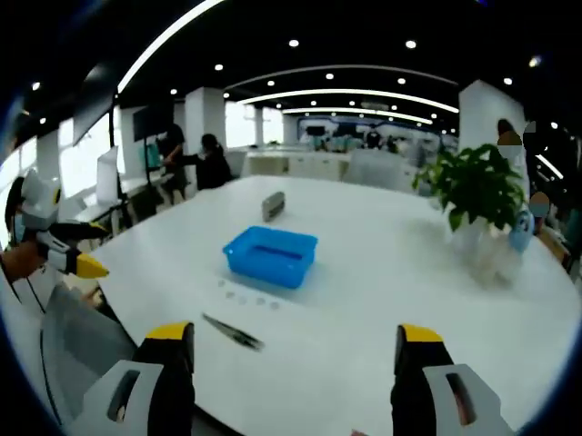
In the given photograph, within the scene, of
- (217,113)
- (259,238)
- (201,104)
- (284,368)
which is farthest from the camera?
(217,113)

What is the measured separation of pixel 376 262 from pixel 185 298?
41.5cm

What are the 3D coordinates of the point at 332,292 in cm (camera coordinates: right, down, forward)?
(7.1, 11.5, 33.5)

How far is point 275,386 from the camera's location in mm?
180

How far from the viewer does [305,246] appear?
0.427 m

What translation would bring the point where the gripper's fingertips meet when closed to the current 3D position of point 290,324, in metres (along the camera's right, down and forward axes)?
(-0.009, 0.085, 0.147)

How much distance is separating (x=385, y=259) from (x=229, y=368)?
0.397 metres

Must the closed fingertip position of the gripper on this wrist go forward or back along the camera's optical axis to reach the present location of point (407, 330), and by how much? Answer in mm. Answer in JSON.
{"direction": "back", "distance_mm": 42}

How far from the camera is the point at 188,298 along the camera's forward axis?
31.0 cm

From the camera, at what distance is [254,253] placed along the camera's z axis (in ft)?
1.457

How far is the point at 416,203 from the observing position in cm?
82.1

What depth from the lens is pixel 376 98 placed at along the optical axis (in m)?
3.994

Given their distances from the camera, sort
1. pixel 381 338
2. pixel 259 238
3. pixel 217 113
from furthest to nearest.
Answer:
pixel 217 113
pixel 259 238
pixel 381 338

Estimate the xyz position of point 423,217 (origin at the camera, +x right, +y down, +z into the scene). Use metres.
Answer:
(0.532, -0.054, 0.655)

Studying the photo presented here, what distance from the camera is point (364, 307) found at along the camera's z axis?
0.976ft

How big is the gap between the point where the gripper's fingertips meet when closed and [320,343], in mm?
158

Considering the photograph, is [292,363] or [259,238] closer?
[292,363]

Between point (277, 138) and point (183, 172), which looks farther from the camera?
point (277, 138)

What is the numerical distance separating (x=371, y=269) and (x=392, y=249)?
0.119 m

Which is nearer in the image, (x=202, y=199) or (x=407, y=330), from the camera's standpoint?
(x=407, y=330)

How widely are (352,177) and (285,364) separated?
5.229 feet

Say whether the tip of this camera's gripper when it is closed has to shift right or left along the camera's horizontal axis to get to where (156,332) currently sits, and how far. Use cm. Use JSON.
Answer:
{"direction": "left", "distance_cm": 7.9}

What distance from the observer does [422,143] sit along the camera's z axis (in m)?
3.573

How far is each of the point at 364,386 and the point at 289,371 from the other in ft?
0.331

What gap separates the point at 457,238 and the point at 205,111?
3.790 metres

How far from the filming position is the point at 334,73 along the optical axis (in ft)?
9.305

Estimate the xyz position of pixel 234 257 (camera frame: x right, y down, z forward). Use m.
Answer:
(-0.117, 0.053, 0.363)
